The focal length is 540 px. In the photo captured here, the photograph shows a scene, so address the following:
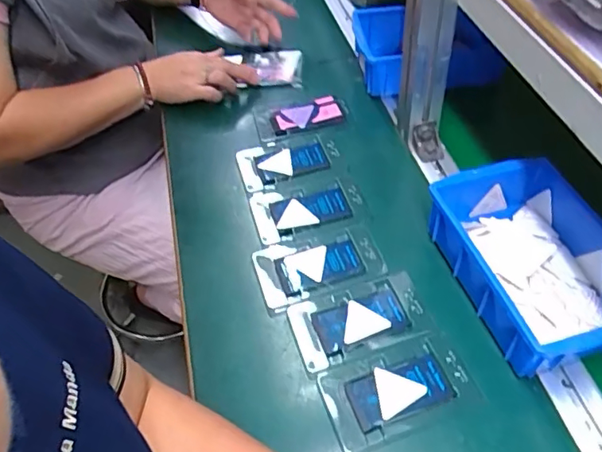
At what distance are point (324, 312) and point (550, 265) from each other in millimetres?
220

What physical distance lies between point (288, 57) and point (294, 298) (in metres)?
0.45

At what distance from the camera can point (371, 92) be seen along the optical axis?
74.5cm

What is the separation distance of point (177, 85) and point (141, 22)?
0.820 ft

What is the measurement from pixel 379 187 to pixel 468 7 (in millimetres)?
210

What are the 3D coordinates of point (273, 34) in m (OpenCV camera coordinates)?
(-0.042, -0.296, 0.833)

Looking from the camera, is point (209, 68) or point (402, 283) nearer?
point (402, 283)

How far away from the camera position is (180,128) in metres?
0.74

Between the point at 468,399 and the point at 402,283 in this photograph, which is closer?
the point at 468,399

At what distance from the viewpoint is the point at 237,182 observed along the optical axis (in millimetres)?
657

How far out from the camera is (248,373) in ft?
1.67

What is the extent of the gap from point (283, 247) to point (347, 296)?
0.09 meters

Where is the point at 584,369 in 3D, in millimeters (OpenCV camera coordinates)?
(249, 126, 474)

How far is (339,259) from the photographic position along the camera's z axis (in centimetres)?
56.4

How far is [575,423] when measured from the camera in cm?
44.8

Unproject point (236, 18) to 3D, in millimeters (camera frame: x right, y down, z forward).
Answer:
(-101, -324, 840)

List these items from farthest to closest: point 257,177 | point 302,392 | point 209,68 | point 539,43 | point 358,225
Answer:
1. point 209,68
2. point 257,177
3. point 358,225
4. point 302,392
5. point 539,43

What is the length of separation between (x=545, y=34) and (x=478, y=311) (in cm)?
24.7

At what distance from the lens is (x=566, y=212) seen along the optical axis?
0.55 metres

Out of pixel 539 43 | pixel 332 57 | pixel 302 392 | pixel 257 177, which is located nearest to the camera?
pixel 539 43

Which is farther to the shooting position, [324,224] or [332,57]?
[332,57]

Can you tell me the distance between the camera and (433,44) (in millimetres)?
612

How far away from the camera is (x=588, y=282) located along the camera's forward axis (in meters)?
0.52
